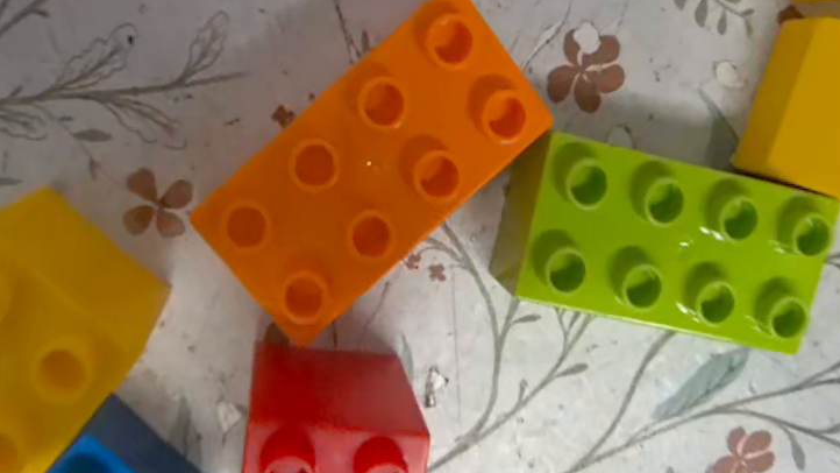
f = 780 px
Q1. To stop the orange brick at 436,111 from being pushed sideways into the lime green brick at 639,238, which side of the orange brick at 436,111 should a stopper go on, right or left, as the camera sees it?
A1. right

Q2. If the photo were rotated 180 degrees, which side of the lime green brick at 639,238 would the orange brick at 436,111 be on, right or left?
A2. right

